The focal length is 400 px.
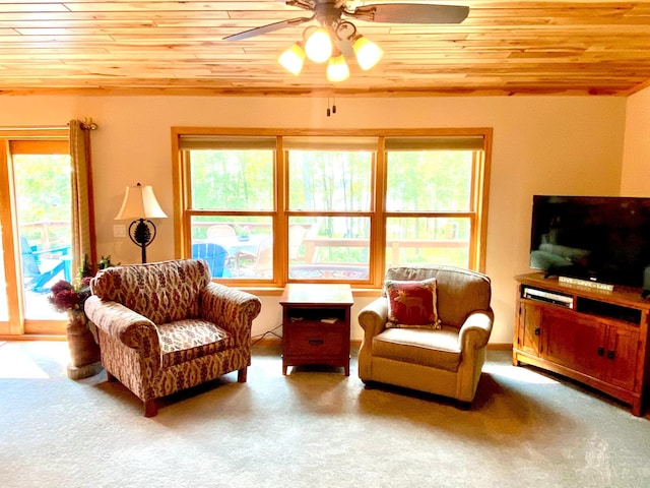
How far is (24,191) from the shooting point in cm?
390

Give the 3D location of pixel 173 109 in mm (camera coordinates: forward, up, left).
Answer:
(3738, 1243, 1402)

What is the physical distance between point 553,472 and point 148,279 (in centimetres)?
295

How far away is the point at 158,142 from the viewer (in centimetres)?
378

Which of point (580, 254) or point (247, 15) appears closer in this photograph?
point (247, 15)

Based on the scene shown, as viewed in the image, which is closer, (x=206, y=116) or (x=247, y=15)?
(x=247, y=15)

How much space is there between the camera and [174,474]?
7.00 feet

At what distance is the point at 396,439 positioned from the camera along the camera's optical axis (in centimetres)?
245

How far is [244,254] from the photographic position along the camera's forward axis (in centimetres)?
400

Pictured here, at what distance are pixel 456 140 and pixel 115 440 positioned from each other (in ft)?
11.4

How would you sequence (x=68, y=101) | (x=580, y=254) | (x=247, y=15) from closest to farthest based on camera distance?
(x=247, y=15), (x=580, y=254), (x=68, y=101)

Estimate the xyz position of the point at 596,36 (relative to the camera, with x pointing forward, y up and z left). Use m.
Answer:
(2.63, 1.35, -1.77)

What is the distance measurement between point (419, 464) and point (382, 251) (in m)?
2.03

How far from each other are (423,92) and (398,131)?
41cm

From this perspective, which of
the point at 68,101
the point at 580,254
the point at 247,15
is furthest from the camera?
the point at 68,101

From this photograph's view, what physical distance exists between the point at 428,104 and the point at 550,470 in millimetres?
2919

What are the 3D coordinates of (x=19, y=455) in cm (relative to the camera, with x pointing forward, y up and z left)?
(228, -119, 172)

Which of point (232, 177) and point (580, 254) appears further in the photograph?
point (232, 177)

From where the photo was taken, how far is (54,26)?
259cm

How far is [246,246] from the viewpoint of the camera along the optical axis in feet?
13.1

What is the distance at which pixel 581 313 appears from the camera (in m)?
2.99

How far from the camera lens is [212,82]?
11.7 ft

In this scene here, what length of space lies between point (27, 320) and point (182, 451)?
9.11 ft
